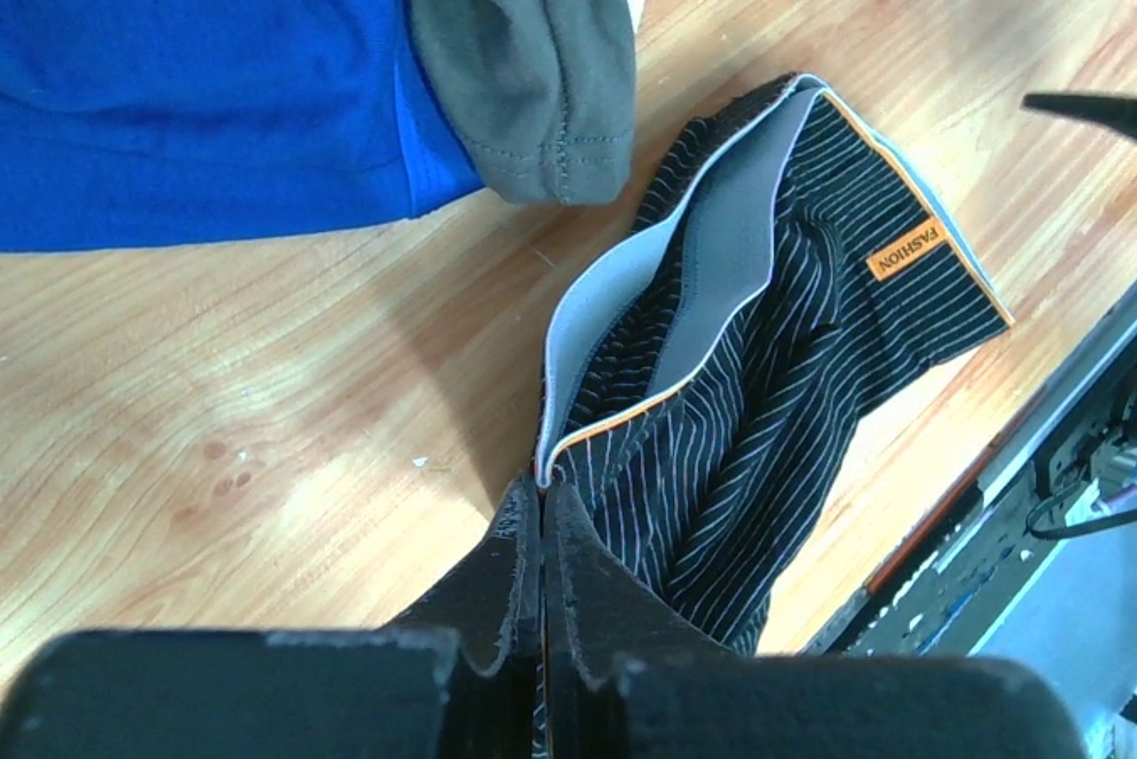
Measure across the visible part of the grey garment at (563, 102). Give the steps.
Real size ≈ 4.5 cm
Opposite edges: (439, 102), (633, 102)
Size in pixels = 633 − 439 = 194 px
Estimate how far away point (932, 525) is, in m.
0.437
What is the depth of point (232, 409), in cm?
18.8
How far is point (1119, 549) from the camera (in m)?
0.588
